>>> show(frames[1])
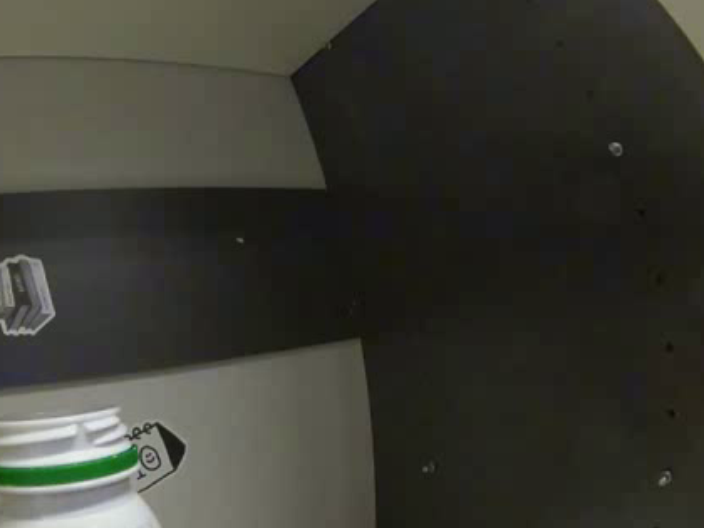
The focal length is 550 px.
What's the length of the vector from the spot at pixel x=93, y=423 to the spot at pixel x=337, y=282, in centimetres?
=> 27.3cm
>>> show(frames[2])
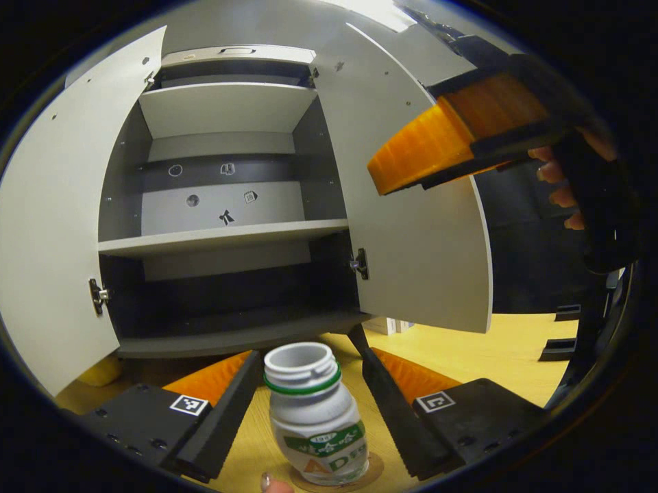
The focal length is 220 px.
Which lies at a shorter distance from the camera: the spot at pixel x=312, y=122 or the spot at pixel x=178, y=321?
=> The spot at pixel x=178, y=321
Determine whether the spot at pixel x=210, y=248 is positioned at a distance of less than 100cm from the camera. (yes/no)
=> Yes
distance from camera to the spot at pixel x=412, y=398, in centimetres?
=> 7.4cm
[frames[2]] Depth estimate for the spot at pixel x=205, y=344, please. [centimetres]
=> 31.5cm
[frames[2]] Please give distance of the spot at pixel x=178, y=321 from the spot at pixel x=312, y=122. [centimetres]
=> 71.8cm
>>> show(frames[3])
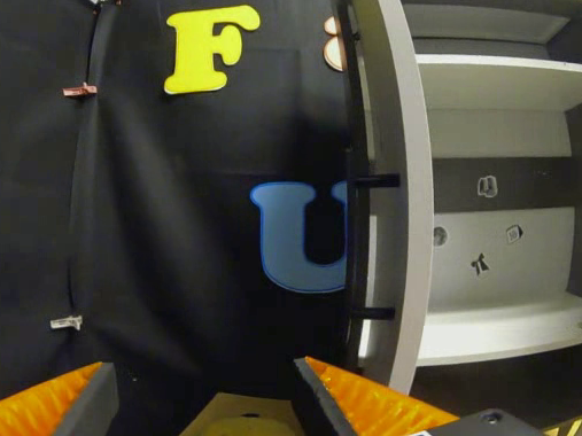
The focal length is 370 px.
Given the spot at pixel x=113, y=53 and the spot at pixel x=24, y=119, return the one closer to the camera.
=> The spot at pixel x=24, y=119
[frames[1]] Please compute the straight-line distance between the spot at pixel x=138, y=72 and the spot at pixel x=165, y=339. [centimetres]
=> 20.1cm
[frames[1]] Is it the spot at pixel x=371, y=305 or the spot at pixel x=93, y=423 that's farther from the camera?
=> The spot at pixel x=371, y=305
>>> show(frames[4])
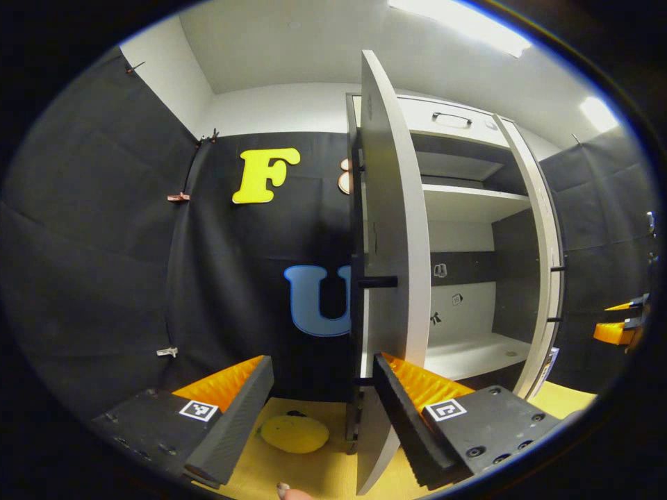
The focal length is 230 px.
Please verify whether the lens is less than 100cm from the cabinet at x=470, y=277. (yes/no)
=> Yes
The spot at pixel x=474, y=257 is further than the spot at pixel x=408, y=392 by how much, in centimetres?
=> 54.0cm
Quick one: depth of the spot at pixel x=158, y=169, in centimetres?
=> 59.6cm
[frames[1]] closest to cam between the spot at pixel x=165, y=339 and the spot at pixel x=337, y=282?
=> The spot at pixel x=165, y=339
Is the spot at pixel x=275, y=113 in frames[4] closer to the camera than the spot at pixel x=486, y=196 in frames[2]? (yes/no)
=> No
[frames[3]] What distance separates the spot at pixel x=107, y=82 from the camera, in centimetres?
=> 90.6cm
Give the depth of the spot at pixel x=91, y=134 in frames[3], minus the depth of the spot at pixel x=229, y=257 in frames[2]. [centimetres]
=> 33.0cm
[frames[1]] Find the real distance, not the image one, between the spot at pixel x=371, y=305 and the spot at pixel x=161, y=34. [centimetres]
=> 24.2cm
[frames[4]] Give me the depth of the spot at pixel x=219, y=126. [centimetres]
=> 106.6cm
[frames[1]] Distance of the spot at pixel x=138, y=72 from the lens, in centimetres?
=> 31.9cm
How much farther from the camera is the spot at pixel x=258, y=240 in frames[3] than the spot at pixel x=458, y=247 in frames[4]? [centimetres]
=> 35.5cm
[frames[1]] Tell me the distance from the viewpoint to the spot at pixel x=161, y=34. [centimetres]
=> 30.5cm
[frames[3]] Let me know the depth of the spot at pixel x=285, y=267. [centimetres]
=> 100.3cm
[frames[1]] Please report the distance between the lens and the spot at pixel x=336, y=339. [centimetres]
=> 35.9cm
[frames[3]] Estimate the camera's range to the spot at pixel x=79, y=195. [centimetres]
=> 85.9cm
